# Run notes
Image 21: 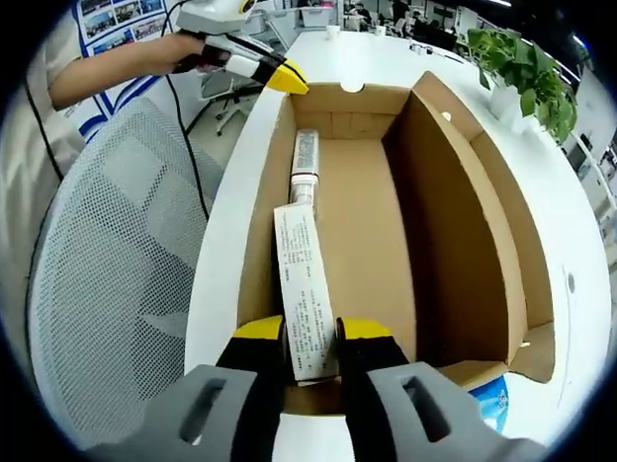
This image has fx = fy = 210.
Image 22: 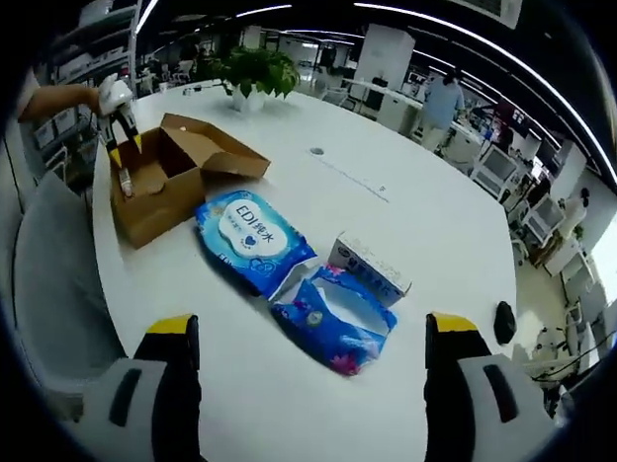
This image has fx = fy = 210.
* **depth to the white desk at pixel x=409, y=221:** 423 millimetres
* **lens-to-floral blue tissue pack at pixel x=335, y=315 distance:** 199 millimetres
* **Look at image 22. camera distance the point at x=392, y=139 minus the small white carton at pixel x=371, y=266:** 533 millimetres
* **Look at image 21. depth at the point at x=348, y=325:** 98 millimetres
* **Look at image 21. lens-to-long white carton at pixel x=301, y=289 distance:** 121 millimetres
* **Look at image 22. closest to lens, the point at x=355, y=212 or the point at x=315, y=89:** The point at x=355, y=212
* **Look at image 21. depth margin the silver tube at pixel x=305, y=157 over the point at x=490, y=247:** 118 millimetres
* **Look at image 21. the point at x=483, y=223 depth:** 107 millimetres
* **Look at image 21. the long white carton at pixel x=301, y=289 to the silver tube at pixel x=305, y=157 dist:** 150 millimetres
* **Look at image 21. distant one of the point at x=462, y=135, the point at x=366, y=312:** The point at x=462, y=135
